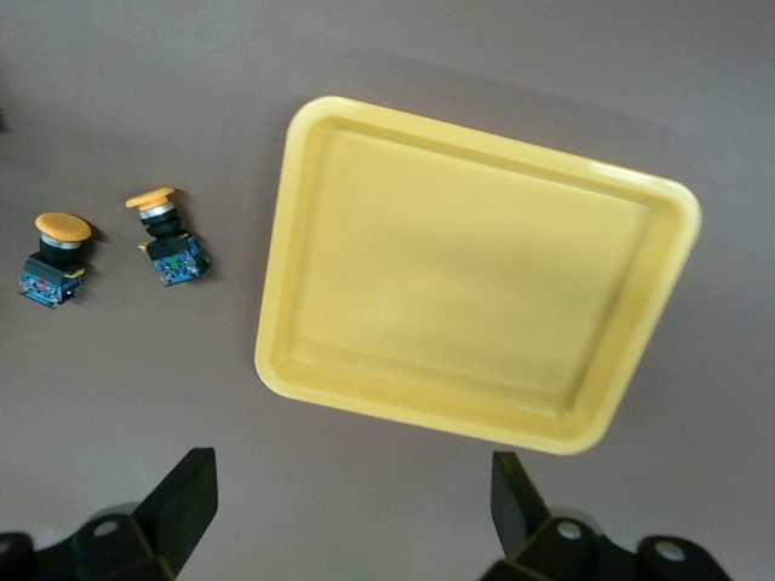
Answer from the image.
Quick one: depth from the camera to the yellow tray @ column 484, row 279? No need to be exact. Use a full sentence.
In camera coordinates, the yellow tray @ column 484, row 279 has a depth of 0.42 meters.
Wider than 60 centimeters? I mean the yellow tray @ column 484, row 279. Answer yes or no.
No.
